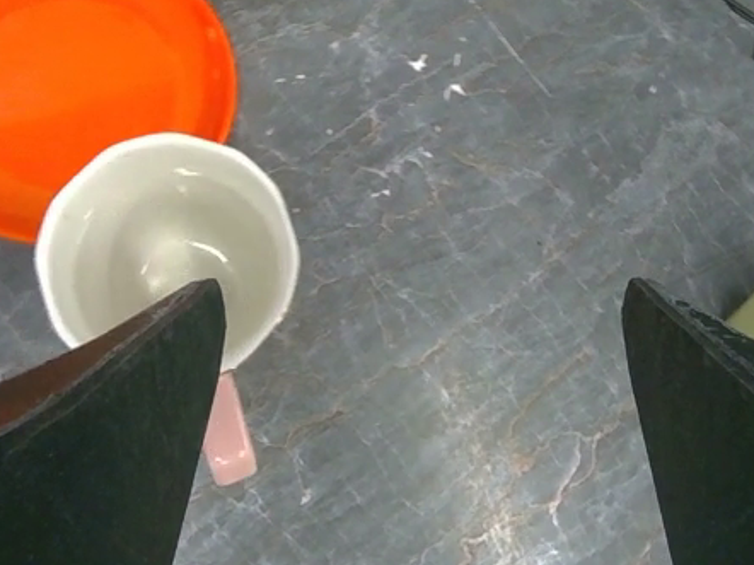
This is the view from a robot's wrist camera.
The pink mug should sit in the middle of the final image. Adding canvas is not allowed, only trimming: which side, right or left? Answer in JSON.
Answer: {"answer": "right"}
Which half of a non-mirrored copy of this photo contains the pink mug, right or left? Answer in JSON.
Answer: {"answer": "left"}
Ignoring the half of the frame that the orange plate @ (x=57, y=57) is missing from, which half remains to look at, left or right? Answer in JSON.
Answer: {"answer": "left"}
